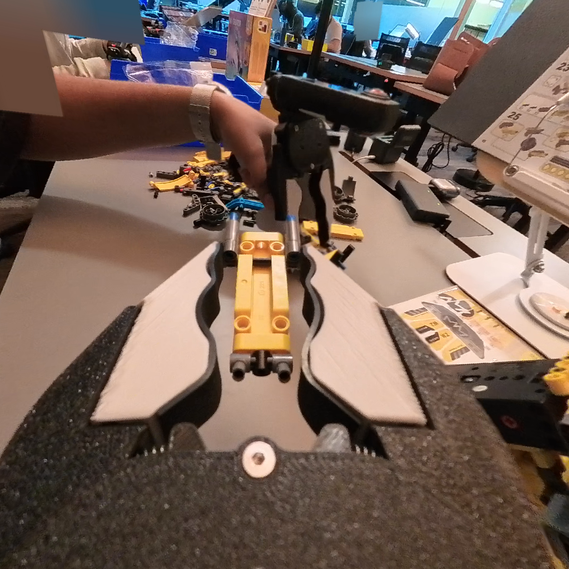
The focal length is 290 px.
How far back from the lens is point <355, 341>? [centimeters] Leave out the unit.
8.3
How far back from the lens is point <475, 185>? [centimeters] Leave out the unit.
286.2
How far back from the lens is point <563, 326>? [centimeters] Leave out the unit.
35.8
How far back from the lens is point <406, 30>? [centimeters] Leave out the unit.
487.0
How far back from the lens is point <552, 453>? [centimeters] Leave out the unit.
16.7
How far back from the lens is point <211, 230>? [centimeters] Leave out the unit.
37.9
